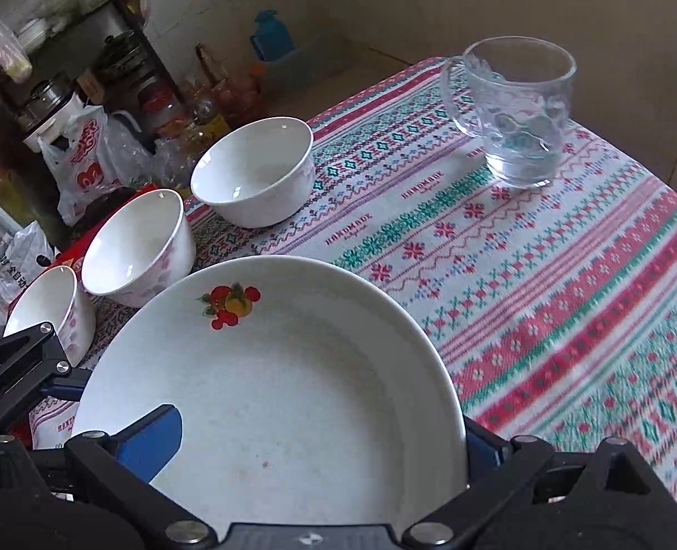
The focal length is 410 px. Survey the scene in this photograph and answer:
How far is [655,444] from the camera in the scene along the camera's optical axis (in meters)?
0.17

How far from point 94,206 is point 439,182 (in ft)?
3.42

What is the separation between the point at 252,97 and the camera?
144.7 cm

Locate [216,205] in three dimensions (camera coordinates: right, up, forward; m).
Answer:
(-0.092, 0.054, 0.303)

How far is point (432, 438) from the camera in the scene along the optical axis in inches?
4.70

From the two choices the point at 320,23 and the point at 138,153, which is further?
the point at 320,23

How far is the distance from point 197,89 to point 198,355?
1.47m

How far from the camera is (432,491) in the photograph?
0.363 feet

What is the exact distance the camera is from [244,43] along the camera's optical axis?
155.0 centimetres

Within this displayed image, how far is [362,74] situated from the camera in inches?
61.09

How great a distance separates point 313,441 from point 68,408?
0.28 metres

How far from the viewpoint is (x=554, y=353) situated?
218mm

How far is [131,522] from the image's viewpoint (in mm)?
54

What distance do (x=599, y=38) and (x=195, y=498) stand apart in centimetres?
95.3

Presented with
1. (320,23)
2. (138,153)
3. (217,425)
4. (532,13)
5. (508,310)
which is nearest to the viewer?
(217,425)

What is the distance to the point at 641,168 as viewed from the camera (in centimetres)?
27.4

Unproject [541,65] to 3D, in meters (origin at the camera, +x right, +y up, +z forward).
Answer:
(0.148, 0.155, 0.247)

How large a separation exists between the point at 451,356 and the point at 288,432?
124mm

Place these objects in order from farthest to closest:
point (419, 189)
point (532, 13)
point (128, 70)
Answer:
1. point (128, 70)
2. point (532, 13)
3. point (419, 189)

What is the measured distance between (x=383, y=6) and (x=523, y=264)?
1.29 m

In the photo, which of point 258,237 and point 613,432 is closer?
point 613,432

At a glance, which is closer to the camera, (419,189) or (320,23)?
(419,189)

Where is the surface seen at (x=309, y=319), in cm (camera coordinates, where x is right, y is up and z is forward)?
(-1.1, -1.7, 16.0)
